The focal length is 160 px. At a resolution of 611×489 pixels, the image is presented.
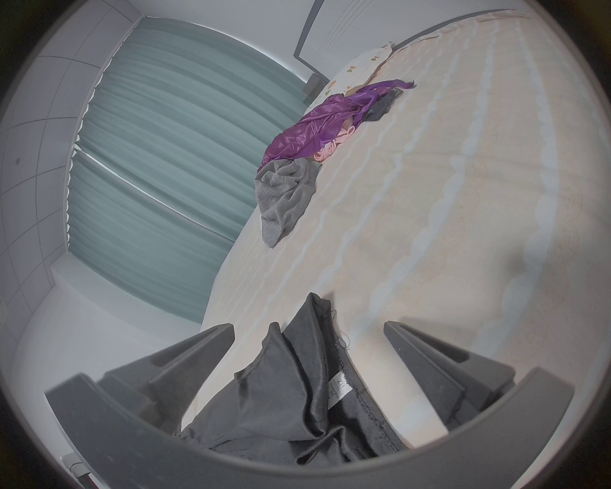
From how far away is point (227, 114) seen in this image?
1108 millimetres

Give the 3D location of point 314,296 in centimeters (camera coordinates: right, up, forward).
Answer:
(1.0, -5.2, 16.4)

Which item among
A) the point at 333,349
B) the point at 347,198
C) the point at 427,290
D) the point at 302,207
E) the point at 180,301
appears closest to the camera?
the point at 427,290

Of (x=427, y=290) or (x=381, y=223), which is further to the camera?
(x=381, y=223)

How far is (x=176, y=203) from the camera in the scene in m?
1.340

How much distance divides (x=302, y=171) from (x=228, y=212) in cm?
139.6

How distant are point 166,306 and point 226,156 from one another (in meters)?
2.187

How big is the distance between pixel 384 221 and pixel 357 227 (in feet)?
0.112

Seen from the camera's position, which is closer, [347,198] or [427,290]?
[427,290]

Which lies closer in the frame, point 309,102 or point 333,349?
point 333,349

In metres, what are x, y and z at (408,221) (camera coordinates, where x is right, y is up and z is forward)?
(0.090, 0.020, 0.129)

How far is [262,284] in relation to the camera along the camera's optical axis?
0.342 metres

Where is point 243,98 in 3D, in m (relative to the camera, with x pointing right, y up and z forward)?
(-0.528, 1.256, 1.077)

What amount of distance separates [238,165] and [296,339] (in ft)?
5.125

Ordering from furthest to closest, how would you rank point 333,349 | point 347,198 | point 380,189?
point 347,198, point 380,189, point 333,349

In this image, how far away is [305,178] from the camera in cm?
35.6

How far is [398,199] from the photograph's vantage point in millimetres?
149

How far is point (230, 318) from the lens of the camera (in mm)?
431

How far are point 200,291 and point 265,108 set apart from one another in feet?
7.111

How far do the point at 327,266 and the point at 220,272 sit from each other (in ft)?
4.513

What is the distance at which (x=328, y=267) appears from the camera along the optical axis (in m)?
0.193

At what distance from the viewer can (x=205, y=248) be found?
1.631m

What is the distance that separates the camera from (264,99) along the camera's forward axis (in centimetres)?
112.7
